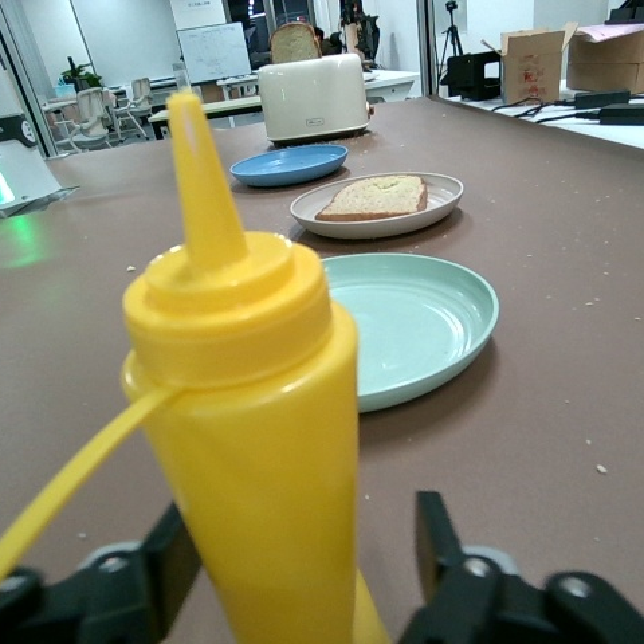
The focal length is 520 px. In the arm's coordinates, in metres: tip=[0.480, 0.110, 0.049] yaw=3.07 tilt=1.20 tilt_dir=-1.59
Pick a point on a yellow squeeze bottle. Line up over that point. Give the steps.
Yellow squeeze bottle: pixel (235, 325)
Where the gripper would land: (340, 618)
Gap right in the picture ≈ 0.004 m
Gap up in the picture ≈ -0.040 m (as if seen from straight overhead; perspective puts the point's pixel above the landing spot)
Picture right, in the arm's axes = (cos(yaw), sin(yaw)) = (cos(3.07), sin(3.07)) = (-0.997, 0.072)
Picture up, in the arm's axes = (-sin(yaw), cos(yaw)) = (-0.072, -0.997)
Move = gap right * picture right + gap up * picture up = 0.004 * (-0.997, 0.072) + (-0.040) * (-0.072, -0.997) = (-0.001, 0.040) m
New position = tip + move = (0.480, 0.110) + (-0.001, 0.040) = (0.479, 0.150) m
Distance to move = sqrt((-0.001)^2 + 0.040^2) = 0.040 m
Lined up before moving (within 0.02 m)? 0.040 >= 0.02, so no
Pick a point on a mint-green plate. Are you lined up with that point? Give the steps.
Mint-green plate: pixel (427, 314)
Where the gripper would land: (340, 618)
Gap right in the picture ≈ 0.063 m
Gap up in the picture ≈ 0.214 m
Picture right, in the arm's axes = (cos(yaw), sin(yaw)) = (cos(3.07), sin(3.07)) = (-0.997, 0.072)
Picture up, in the arm's axes = (-sin(yaw), cos(yaw)) = (-0.072, -0.997)
Move = gap right * picture right + gap up * picture up = 0.063 * (-0.997, 0.072) + 0.214 * (-0.072, -0.997) = (-0.078, -0.209) m
New position = tip + move = (0.480, 0.110) + (-0.078, -0.209) = (0.402, -0.099) m
Distance to move = sqrt((-0.078)^2 + (-0.209)^2) = 0.223 m
Lined up (within 0.02 m)? 0.223 >= 0.02, so no
